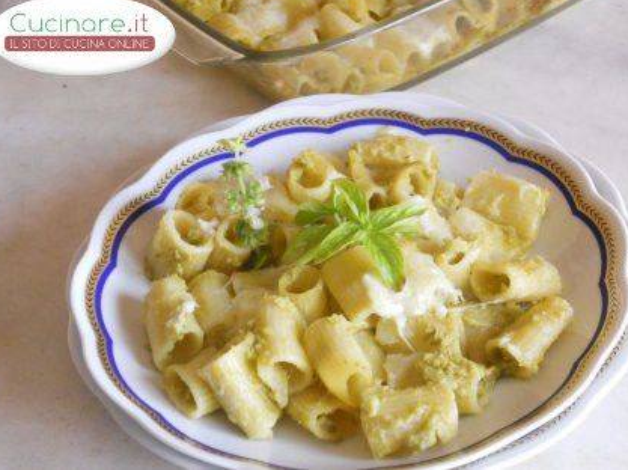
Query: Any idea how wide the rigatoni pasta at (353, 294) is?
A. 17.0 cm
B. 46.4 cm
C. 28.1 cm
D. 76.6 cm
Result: A.
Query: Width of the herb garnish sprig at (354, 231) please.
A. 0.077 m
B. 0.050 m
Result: B.
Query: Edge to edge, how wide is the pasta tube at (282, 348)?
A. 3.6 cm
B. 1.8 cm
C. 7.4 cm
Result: B.
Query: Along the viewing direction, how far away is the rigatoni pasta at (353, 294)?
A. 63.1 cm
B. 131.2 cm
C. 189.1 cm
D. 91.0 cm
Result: A.
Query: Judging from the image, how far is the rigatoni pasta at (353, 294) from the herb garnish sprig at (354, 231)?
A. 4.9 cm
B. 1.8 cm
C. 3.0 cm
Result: C.
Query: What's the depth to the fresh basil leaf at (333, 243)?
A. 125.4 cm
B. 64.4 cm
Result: B.
